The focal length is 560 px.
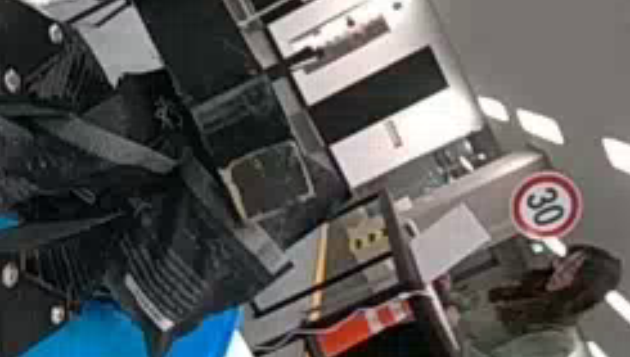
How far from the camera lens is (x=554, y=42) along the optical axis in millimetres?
4245

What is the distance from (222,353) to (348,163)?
5964mm

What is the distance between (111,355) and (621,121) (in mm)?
4136

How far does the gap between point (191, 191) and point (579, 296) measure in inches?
81.97

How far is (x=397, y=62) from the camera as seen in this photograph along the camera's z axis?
6.302 meters

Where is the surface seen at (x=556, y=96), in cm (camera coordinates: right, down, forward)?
(199.2, -68.1, 463.4)

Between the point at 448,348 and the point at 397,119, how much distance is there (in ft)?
15.938

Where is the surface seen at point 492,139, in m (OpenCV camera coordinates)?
(2.020, -0.442, 6.412)

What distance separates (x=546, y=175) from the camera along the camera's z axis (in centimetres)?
363.1

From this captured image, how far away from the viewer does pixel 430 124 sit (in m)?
6.395

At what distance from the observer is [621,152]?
13.428ft

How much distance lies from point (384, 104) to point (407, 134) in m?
0.442

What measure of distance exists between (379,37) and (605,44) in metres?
2.963

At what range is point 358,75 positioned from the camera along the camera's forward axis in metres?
6.320

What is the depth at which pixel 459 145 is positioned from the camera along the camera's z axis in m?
6.426

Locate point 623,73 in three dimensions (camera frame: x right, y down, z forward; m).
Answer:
(1.975, -0.677, 3.596)

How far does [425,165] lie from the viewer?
646.2cm

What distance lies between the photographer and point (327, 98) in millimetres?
6359
